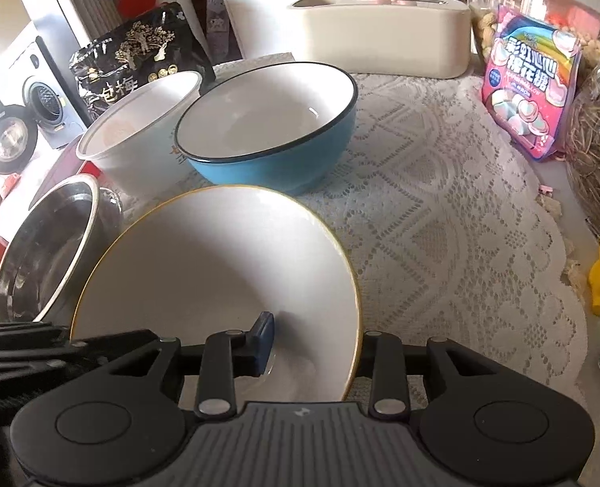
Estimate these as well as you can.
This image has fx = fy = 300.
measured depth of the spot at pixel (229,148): 0.236 m
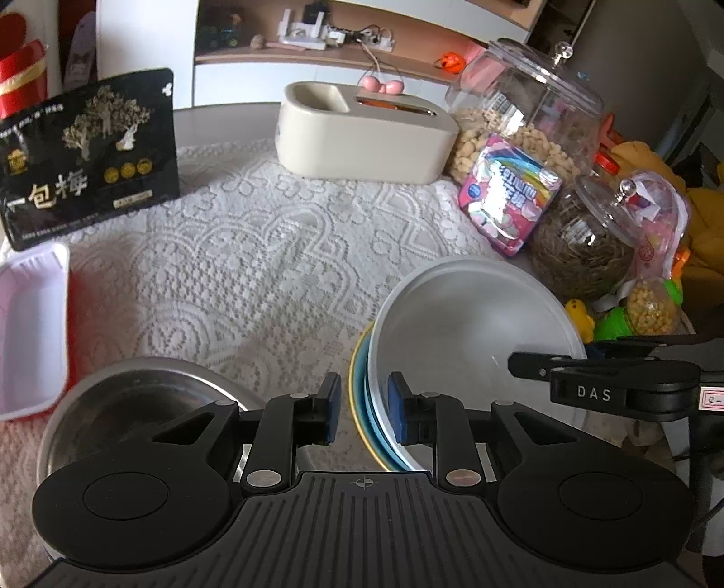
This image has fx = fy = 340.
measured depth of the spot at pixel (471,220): 0.465 m
